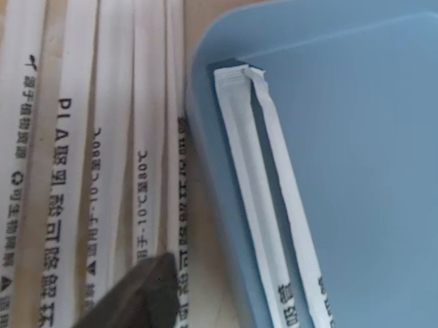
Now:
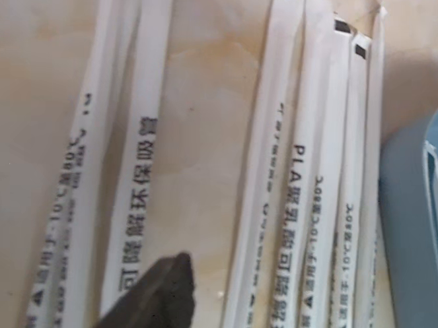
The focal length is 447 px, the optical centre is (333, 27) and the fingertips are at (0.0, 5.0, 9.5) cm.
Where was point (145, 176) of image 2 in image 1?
out of view
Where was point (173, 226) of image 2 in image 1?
out of view
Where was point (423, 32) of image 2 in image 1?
out of view
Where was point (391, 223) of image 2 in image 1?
[202, 161]
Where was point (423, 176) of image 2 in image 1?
[214, 98]
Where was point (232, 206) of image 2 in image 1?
out of view
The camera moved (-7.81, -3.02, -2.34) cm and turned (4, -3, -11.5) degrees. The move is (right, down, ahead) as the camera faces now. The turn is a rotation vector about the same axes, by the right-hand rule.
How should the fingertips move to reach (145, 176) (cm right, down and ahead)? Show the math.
Same point in image 1: out of view, so can't triangulate
Estimated depth ≈ 15.6 cm
Right of the camera ≈ -6.6 cm
Down from the camera ≈ 4.9 cm
From the fingertips = (right, down, depth) - fingertips = (-6.6, 4.9, 15.6) - (0.0, 5.0, 9.5) = (-6.6, -0.1, 6.1) cm
Between the fingers? no
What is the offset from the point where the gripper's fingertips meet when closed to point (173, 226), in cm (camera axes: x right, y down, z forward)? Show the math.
Same point in image 1: out of view, so can't triangulate
Estimated depth ≈ 15.7 cm
Right of the camera ≈ -5.6 cm
Down from the camera ≈ 6.6 cm
From the fingertips = (right, down, depth) - fingertips = (-5.6, 6.6, 15.7) - (0.0, 5.0, 9.5) = (-5.6, 1.6, 6.2) cm
Between the fingers? no
